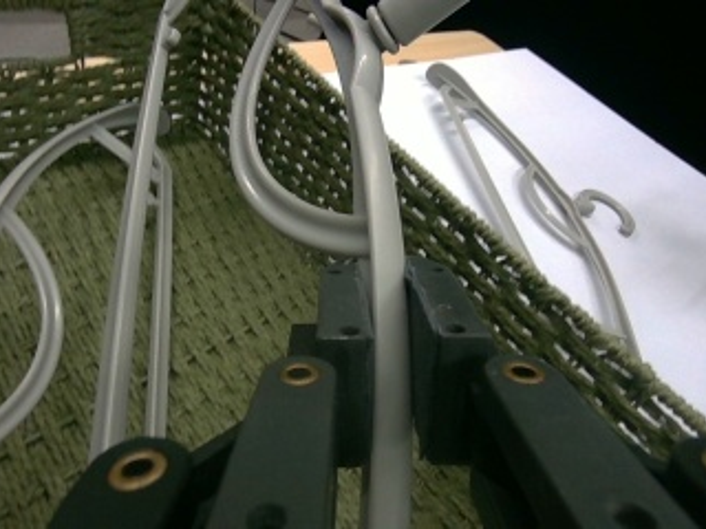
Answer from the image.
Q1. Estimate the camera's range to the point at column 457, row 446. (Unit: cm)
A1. About 7.8 centimetres.

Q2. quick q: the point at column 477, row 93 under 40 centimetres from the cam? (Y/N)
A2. N

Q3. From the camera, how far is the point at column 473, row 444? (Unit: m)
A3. Depth: 0.076 metres.

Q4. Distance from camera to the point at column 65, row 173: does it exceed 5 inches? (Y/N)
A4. Y

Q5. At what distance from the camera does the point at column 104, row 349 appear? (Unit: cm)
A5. The point at column 104, row 349 sits about 16.5 centimetres away.

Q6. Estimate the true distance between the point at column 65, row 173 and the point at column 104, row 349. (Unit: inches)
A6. They're about 7.6 inches apart.

